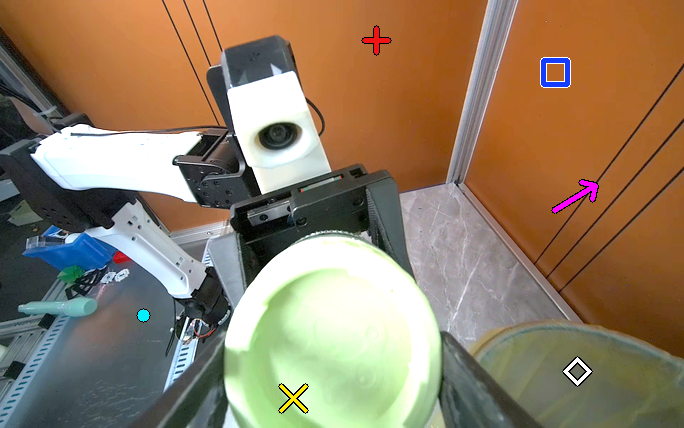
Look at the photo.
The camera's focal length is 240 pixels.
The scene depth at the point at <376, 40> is 21.6 inches.
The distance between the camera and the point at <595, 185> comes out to 17.1 inches.
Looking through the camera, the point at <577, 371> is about 9.9 inches away.
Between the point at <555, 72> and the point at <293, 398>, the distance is 26.1 inches.
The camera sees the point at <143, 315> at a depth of 23.9 inches.
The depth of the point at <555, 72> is 18.4 inches.
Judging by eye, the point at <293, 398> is 3.4 inches from the camera.
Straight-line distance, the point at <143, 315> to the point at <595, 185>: 40.1 inches.
